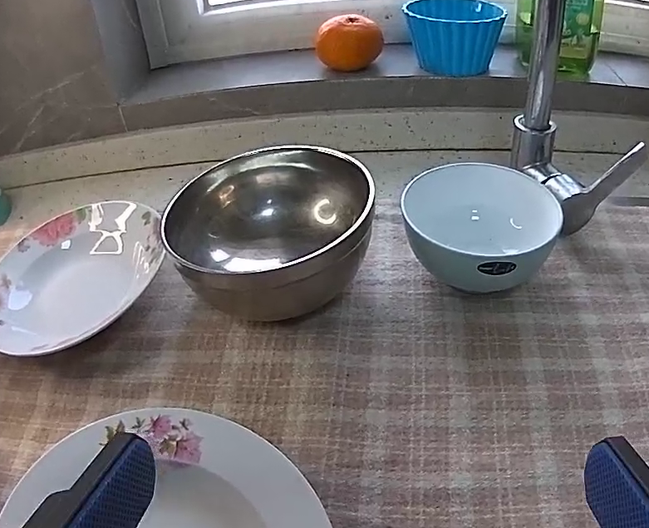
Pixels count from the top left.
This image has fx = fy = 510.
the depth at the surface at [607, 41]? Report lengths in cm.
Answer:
56.5 centimetres
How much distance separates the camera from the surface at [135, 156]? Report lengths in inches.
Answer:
23.8 inches
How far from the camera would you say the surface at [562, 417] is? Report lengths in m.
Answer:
0.276 metres
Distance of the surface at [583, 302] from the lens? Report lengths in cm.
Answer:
33.8 centimetres
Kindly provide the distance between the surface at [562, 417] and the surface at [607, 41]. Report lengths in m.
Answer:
0.543 metres
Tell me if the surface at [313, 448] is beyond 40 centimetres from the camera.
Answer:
No
